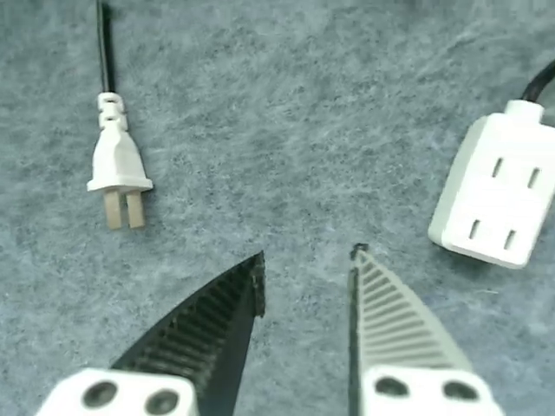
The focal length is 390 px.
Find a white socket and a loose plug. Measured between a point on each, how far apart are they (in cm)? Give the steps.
White socket: pixel (499, 195), depth ≈ 12.9 cm
Loose plug: pixel (117, 165), depth ≈ 14.4 cm
Offset across the image ≈ 13.2 cm
Depth offset = 14.4 − 12.9 = 1.5 cm
Distance = √(offset across the image² + depth offset²) = √(13.2² + 1.5²) = 13.3 cm
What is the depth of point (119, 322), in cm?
17.0
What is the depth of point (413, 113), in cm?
14.8
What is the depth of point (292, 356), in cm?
16.3
